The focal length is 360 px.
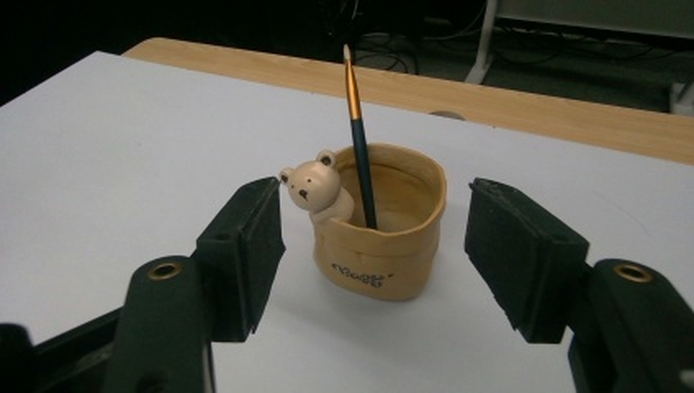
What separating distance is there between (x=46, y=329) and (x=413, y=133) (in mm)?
331

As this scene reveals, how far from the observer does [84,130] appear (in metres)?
0.414

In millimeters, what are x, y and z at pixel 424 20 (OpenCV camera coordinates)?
(384, -861, 1736)

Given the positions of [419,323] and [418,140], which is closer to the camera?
[419,323]

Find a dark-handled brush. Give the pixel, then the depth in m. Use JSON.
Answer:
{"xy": [357, 140], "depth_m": 0.212}

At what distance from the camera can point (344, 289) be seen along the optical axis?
0.771 ft

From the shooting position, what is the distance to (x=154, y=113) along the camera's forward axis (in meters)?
0.420

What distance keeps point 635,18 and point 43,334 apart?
1.723 metres

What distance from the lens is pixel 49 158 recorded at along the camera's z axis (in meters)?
0.385

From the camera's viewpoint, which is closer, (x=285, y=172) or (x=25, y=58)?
(x=285, y=172)

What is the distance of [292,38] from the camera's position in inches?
62.08

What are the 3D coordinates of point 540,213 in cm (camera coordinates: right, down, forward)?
(4.5, 0.4, 8.1)

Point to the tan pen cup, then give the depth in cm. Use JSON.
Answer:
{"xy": [382, 234], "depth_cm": 17.8}

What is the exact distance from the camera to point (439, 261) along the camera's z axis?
250mm

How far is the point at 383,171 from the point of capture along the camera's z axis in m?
0.233

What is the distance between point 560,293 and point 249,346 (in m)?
0.201

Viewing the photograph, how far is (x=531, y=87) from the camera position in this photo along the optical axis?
152.8 cm

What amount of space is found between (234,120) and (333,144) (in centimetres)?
12.4

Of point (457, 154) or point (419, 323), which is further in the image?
point (457, 154)
